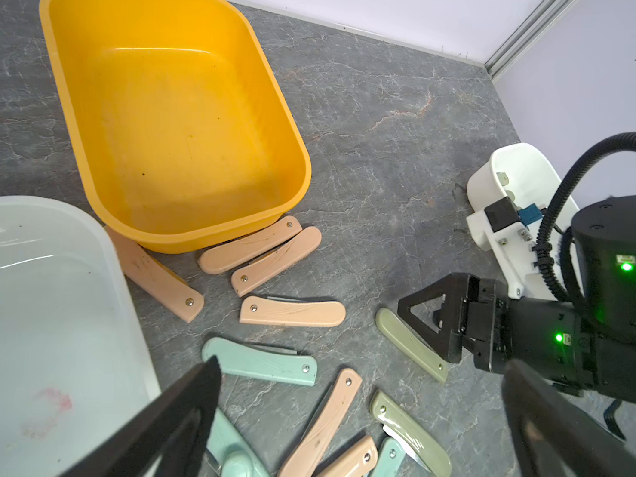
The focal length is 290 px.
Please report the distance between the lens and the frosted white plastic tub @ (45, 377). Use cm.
19.5cm

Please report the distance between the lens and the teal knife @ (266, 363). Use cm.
24.7cm

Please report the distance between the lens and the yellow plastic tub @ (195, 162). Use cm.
29.2cm

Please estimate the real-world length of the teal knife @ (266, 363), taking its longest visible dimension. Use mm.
97mm

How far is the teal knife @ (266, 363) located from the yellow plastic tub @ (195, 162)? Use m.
0.194m

